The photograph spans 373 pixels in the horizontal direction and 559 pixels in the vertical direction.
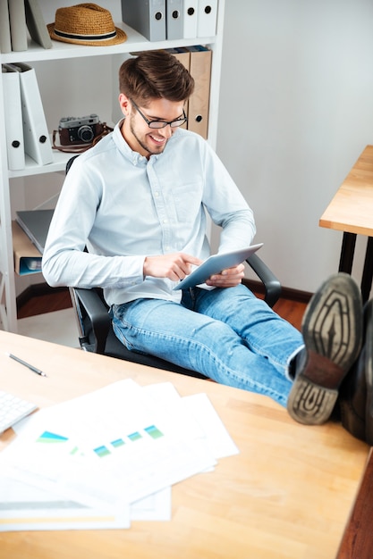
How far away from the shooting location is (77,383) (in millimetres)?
1468

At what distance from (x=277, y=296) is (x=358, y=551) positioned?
30.3 inches

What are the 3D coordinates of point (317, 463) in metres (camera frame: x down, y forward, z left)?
(0.33, 1.29, -0.24)

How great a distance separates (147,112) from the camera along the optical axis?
197 centimetres

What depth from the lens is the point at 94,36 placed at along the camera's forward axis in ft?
7.73

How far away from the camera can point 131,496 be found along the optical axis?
121 cm

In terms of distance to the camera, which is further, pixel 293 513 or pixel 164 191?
pixel 164 191

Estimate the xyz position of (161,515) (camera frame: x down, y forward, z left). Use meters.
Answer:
(0.39, 1.17, 0.04)

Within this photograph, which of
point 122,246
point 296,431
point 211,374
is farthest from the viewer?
point 122,246

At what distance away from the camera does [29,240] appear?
2609 mm

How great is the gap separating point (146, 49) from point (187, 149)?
0.50m

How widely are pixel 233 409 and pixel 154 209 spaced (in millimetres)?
863

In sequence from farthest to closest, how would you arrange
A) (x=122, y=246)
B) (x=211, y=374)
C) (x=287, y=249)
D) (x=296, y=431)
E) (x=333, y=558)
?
(x=287, y=249) → (x=122, y=246) → (x=211, y=374) → (x=296, y=431) → (x=333, y=558)

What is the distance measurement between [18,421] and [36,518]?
0.24 metres

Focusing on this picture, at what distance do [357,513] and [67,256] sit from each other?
3.86 ft

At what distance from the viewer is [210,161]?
2217mm

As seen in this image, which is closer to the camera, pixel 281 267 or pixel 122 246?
pixel 122 246

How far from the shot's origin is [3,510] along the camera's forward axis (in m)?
1.17

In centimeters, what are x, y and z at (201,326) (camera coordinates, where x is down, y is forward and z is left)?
(12, 184, -4)

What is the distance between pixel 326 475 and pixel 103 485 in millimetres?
393

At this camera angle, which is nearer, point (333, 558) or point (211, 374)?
point (333, 558)

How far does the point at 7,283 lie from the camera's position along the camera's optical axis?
2.54 meters

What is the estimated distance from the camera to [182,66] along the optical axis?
2.00 meters
